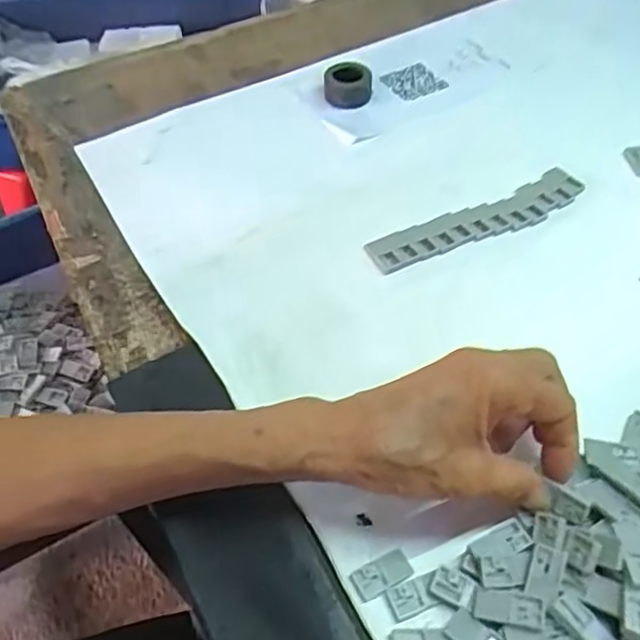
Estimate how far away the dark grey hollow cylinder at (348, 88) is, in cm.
51.5
